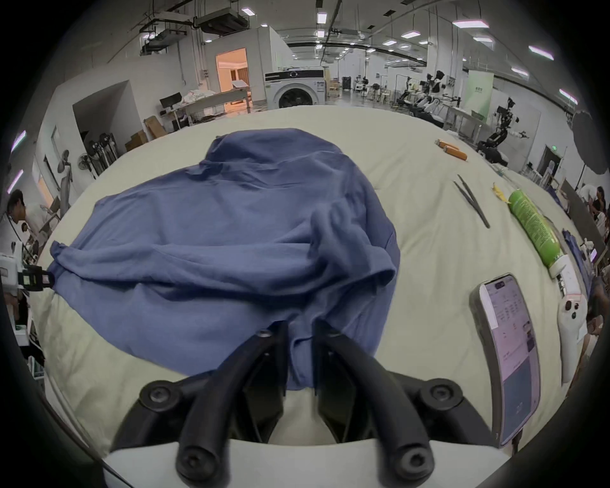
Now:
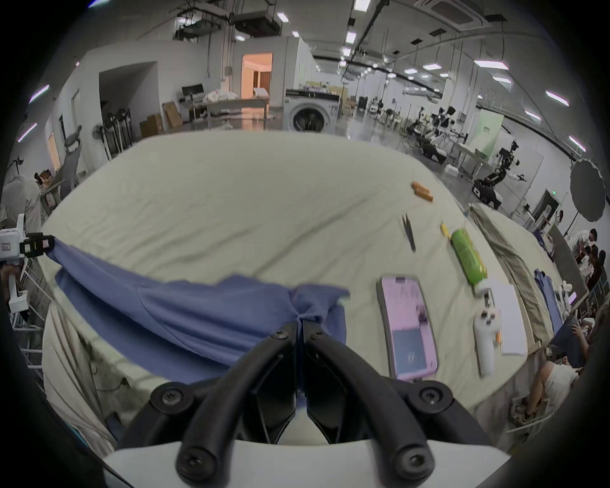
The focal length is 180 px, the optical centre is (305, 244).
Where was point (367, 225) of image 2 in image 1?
[419, 196]
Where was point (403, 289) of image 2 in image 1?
[507, 303]
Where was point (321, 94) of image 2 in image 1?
[304, 72]
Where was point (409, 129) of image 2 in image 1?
[399, 100]
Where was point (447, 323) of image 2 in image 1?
[543, 331]
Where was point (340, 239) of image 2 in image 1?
hidden
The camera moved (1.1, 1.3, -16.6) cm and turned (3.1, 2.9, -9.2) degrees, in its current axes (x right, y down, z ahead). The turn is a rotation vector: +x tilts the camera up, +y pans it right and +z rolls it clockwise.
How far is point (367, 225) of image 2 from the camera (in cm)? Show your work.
Match in image 1: (419, 196)
Lens distortion: too large to triangulate
Estimated depth ≈ 37.3 cm
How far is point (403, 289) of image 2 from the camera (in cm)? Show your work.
Match in image 1: (507, 303)
Lens distortion: too large to triangulate
Estimated depth ≈ 25.7 cm
